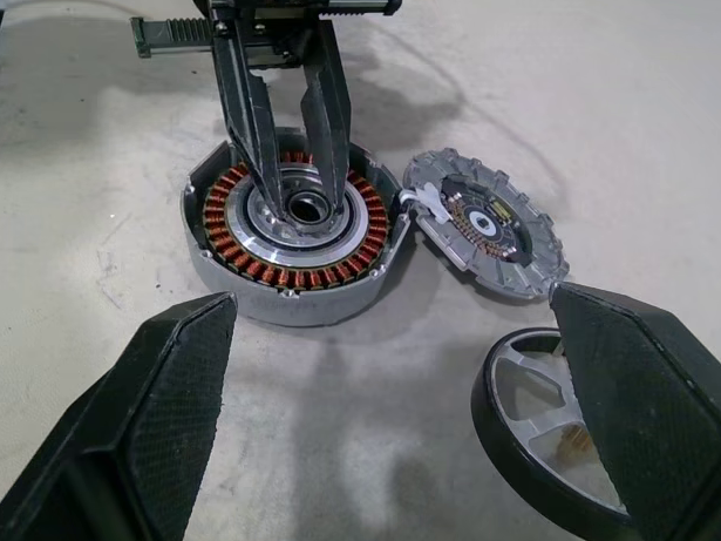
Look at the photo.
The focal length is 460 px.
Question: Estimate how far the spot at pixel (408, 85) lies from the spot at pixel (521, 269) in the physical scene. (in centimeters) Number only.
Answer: 16.7

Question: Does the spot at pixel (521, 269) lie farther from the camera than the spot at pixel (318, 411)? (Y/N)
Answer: Y.

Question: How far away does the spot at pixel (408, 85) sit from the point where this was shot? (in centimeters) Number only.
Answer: 31.4

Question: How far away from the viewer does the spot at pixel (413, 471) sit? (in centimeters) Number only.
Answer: 16.5

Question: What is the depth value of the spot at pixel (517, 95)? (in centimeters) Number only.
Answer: 33.2

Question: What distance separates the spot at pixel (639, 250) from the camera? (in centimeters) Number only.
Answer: 25.8

